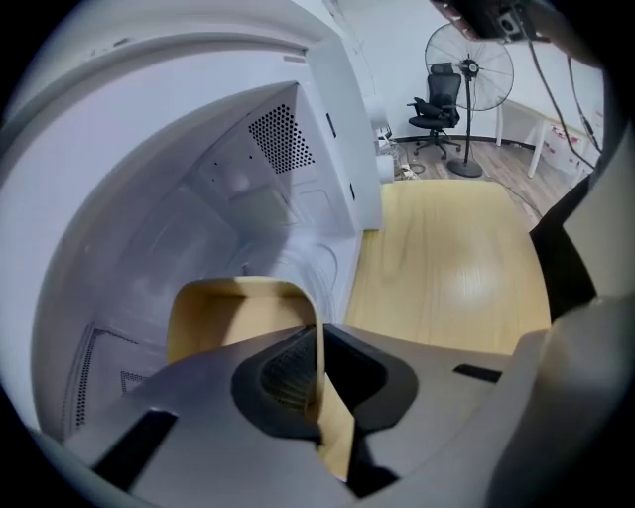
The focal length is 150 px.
### Quick one: depth of the surface at [314, 239]? (in centimetres) Format: JSON
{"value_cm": 22.4}

### How far from the camera would you say the surface at [448, 247] is? (in centimetres) Format: JSON
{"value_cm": 18.4}

### Nearer to camera: the point at [228, 314], or the surface at [403, 368]? Format: JSON
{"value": "surface at [403, 368]"}

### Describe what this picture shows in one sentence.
A gripper holds a tan object in front of an open white microwave, with a light wooden surface beside it and a room in the background.

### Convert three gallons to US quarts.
Three US gallons is equal to 12 quarts.

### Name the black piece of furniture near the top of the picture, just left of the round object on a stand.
It is a black office chair.

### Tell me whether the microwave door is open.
Yes, it is open.

### Can you estimate how far the surface at [314, 239] is from the point at [228, 314]? (in centimetres) Format: JSON
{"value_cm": 15.0}

